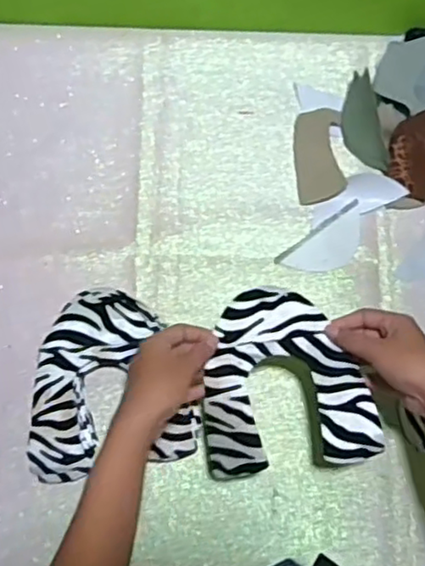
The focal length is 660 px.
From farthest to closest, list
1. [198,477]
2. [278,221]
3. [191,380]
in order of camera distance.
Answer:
[278,221] > [198,477] > [191,380]

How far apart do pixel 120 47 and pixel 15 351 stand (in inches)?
14.56

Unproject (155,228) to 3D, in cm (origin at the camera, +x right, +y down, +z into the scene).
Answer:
(-6.2, -5.9, 71.8)

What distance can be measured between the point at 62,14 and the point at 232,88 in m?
0.205

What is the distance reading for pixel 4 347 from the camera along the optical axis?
2.224 feet

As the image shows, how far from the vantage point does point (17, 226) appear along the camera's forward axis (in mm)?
715

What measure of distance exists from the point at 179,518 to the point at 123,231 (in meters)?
0.306

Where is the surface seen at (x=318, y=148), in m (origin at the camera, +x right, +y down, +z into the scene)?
(0.118, -0.149, 0.733)

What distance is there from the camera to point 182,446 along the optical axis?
24.93 inches

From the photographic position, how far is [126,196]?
2.392 ft

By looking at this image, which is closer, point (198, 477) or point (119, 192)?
point (198, 477)

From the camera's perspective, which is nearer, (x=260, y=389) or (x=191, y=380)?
(x=191, y=380)

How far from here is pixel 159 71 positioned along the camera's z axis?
0.767m

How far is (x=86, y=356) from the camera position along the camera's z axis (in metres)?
0.648

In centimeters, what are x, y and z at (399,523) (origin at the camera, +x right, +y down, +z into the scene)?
(18.6, 23.9, 65.1)

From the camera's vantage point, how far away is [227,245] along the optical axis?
715mm

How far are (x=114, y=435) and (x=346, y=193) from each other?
0.384 metres

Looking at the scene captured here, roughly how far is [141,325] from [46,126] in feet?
0.875

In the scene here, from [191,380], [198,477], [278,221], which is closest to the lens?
[191,380]

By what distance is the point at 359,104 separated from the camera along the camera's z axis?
2.404 feet

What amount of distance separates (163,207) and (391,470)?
36.5 cm

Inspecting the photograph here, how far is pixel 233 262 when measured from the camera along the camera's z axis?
70.8cm
